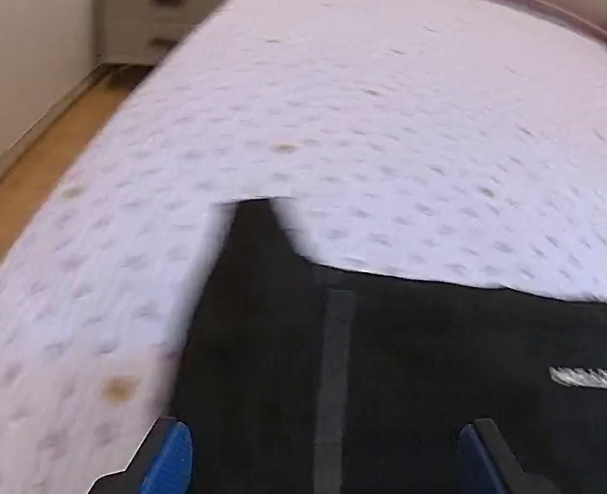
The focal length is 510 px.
Input: Locate a white patterned bed and estimate the distance from the camera (inches).
Output: (424,115), 28.8 inches
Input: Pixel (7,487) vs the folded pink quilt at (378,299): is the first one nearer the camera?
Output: No folded pink quilt in view, so I can't say.
Input: distance between the nightstand at (154,3) and pixel (603,53)?
Output: Roughly 57.6 inches in a straight line.
